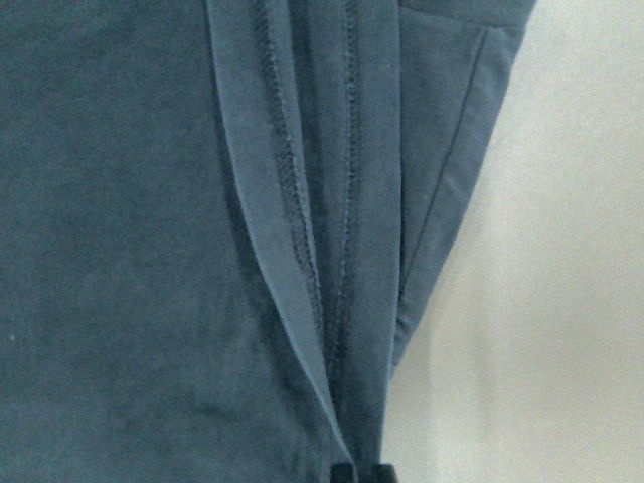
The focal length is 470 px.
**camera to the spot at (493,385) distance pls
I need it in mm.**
180 millimeters.

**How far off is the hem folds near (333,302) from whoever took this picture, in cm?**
16.8 centimeters.

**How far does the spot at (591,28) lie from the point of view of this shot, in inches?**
7.2 inches.

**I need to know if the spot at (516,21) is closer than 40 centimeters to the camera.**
Yes.

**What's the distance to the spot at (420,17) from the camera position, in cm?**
16.7 centimeters.

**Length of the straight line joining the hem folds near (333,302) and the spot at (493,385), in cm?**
7.2 centimeters.

